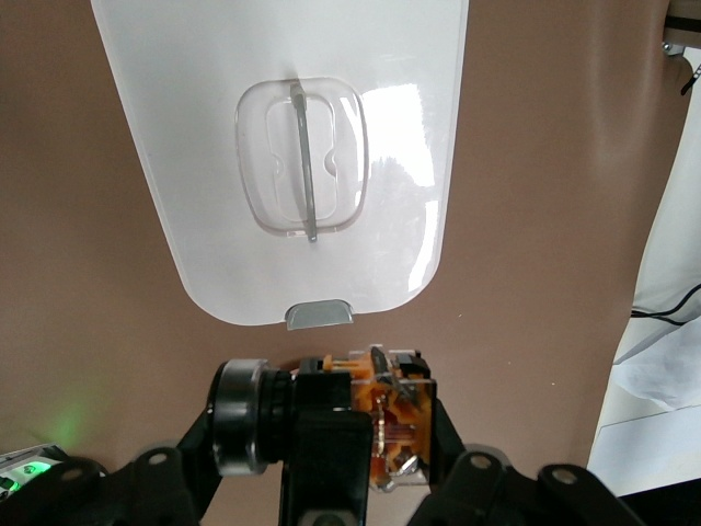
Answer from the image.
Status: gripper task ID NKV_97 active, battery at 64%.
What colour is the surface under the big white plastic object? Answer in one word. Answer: Brown
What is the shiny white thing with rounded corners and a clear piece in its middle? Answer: A plastic container lid
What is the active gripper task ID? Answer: NKV_97
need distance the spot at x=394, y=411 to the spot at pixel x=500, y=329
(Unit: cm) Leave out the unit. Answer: 60.5
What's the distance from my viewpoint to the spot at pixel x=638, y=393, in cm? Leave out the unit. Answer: 85.4
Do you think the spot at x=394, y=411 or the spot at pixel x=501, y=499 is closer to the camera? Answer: spot at pixel x=501, y=499
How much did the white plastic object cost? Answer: Can't tell from the photo
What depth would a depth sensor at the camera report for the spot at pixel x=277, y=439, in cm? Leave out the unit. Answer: 12.2
